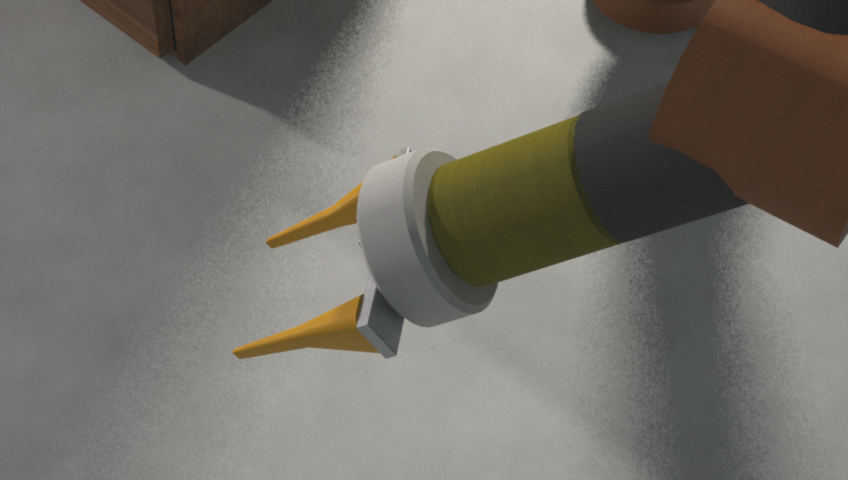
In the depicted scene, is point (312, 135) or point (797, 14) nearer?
point (797, 14)

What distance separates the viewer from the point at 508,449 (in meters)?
0.790

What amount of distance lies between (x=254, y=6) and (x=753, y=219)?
0.339 meters

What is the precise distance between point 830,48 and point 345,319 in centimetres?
20.3

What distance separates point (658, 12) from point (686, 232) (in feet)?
0.512

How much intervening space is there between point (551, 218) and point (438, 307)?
2.38 inches

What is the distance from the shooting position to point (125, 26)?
93.1 cm

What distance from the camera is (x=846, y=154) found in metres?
0.486

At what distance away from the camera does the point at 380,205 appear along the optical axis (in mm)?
570

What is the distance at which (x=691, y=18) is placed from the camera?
37.82 inches

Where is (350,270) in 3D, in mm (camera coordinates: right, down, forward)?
(-41, 17, 851)

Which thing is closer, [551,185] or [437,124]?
[551,185]

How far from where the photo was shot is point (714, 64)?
19.64 inches

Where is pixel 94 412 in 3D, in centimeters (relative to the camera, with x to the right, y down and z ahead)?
(-17.3, 9.0, 79.1)

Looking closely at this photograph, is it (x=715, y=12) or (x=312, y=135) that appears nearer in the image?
(x=715, y=12)

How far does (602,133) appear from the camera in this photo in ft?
1.753

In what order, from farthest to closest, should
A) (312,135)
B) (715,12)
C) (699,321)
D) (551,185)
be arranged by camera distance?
(312,135) → (699,321) → (551,185) → (715,12)

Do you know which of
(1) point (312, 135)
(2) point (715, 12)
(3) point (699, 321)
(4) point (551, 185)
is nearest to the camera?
(2) point (715, 12)

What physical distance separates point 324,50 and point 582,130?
432 millimetres

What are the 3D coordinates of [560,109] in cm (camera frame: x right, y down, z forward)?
(8.4, -8.0, 92.9)

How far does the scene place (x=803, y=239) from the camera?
879 millimetres

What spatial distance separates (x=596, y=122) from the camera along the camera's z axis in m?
0.539

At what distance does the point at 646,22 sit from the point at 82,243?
378mm
